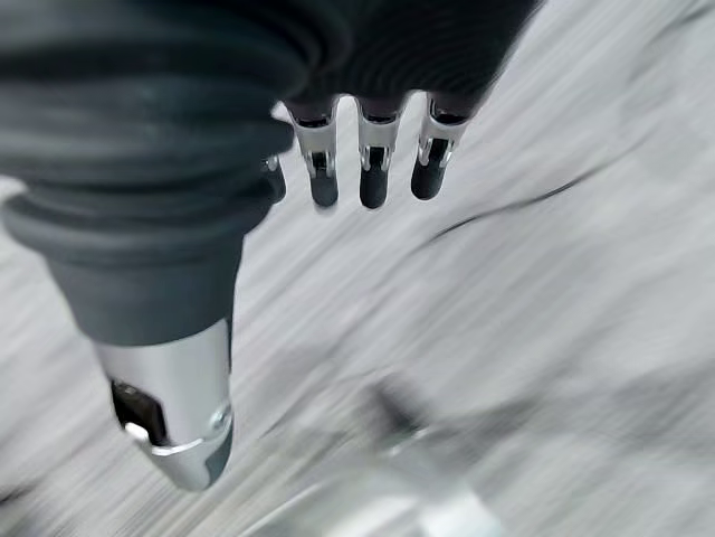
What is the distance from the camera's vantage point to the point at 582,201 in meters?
0.535

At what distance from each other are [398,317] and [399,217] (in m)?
0.174

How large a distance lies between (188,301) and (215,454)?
0.156 ft

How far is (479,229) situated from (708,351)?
1.098ft

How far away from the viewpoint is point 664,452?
0.458 m

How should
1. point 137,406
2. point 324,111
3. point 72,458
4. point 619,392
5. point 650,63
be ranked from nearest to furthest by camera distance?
point 137,406, point 324,111, point 619,392, point 650,63, point 72,458

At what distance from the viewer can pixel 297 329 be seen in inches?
24.96

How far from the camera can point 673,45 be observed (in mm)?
532

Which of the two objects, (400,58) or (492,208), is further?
(492,208)

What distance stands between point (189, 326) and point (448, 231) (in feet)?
1.864

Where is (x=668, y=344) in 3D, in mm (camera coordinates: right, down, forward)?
(443, 79, 477)

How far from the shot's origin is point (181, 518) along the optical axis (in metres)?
0.631

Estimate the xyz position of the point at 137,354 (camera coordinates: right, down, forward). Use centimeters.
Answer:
(-3.7, 1.3, 6.4)

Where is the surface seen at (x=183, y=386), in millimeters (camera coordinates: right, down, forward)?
(-32, 21, 73)

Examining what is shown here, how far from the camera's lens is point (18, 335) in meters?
0.836

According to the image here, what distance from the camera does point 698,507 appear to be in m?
0.436

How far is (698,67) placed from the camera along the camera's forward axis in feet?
1.695

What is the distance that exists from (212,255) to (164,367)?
2.5 cm

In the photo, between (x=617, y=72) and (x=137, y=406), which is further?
(x=617, y=72)

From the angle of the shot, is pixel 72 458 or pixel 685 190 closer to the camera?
pixel 685 190

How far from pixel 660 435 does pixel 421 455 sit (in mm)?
314

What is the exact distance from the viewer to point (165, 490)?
2.133 feet

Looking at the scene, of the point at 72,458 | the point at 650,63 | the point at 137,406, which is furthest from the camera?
the point at 72,458
